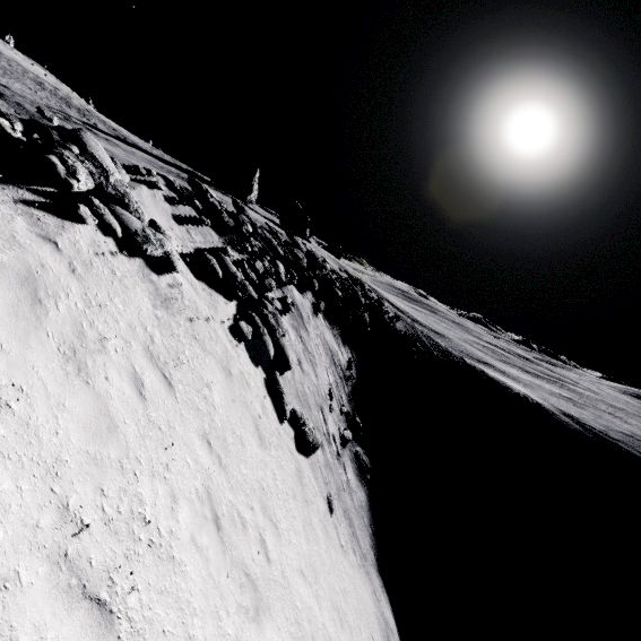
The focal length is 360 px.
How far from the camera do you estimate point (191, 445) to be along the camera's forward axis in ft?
25.3

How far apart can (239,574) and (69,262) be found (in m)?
6.93

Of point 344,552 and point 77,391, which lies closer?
point 77,391

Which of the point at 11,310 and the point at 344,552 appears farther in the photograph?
the point at 344,552

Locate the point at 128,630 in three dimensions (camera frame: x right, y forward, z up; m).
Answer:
(-2.37, 4.57, -3.80)

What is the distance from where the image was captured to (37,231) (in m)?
6.25

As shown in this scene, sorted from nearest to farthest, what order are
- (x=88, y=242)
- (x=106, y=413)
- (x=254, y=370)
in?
(x=106, y=413), (x=88, y=242), (x=254, y=370)

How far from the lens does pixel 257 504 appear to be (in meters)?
9.57

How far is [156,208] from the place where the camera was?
40.2ft

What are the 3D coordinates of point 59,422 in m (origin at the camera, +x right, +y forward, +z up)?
(-3.52, 4.87, -1.36)

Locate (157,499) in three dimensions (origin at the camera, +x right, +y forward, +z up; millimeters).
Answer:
(-2697, 6051, -2937)

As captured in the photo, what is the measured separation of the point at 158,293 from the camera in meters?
9.31

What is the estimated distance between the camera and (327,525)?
1397 cm

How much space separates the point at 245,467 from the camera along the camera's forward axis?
9745 mm

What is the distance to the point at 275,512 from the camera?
10.4 m

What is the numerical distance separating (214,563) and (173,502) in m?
1.51

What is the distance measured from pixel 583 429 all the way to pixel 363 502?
164 ft

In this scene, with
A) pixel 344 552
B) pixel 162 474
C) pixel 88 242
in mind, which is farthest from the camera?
pixel 344 552

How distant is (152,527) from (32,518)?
2031 mm

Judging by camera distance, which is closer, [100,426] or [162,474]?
[100,426]

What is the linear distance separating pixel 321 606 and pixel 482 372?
43.8 m

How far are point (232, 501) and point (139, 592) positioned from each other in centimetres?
355

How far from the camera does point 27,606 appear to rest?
3.62 metres
